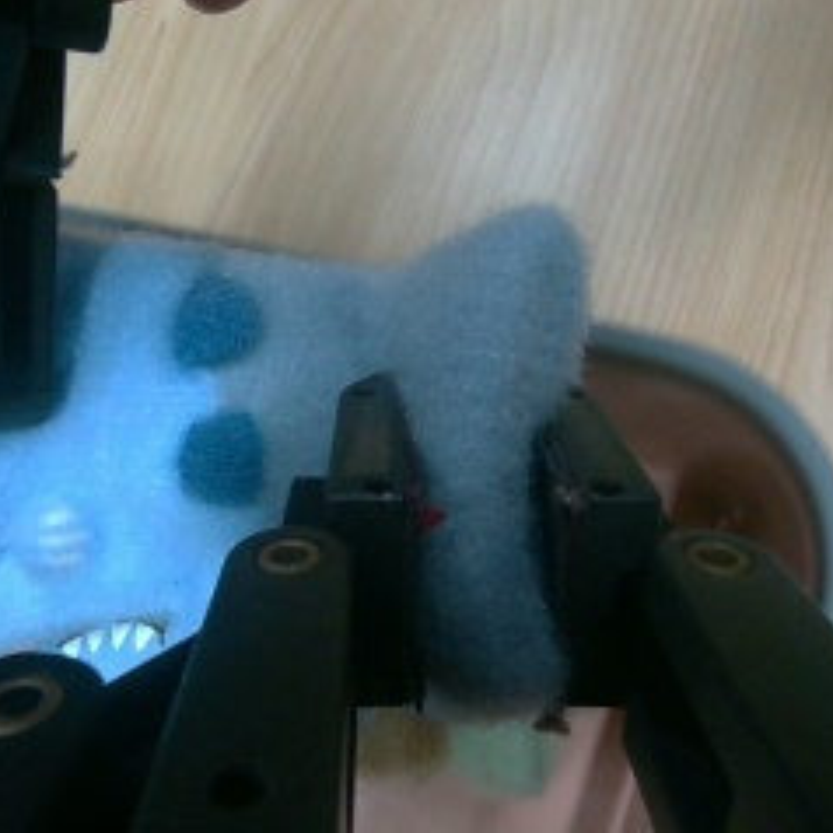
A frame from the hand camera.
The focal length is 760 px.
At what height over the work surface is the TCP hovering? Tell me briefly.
The tool tip's height over the work surface is 114 mm.
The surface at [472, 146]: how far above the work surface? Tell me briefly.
The surface at [472, 146] is 0 mm above the work surface.
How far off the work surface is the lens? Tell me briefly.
The camera is 221 mm above the work surface.
